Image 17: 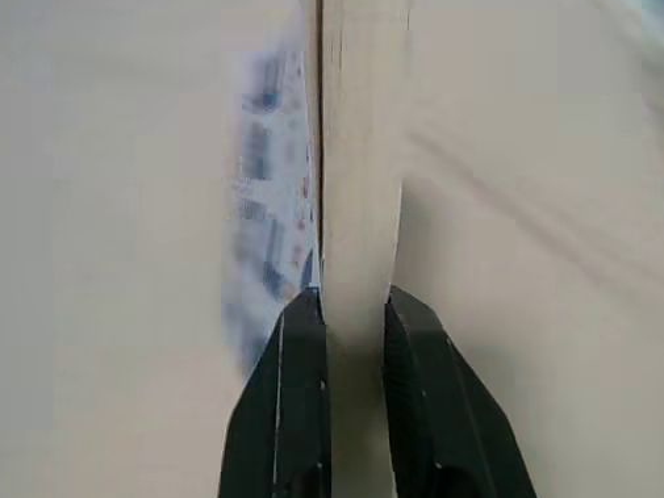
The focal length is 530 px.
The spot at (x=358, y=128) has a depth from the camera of 8.9 cm.
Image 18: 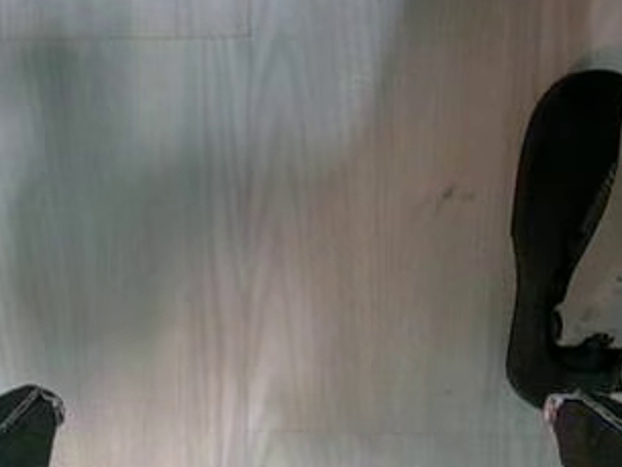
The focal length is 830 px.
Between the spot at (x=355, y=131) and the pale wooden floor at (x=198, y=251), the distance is 12.4 cm.
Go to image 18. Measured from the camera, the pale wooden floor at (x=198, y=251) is 53.7 cm away.
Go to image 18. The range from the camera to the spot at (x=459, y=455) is 54.7 cm.
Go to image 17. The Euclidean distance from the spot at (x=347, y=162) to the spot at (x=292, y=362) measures 3.4 cm.
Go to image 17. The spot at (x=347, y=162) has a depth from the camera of 8.9 cm.
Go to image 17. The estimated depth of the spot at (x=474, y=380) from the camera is 7.8 cm.
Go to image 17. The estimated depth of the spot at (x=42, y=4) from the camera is 79.7 cm.
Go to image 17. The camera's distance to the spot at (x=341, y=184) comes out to 8.9 cm.
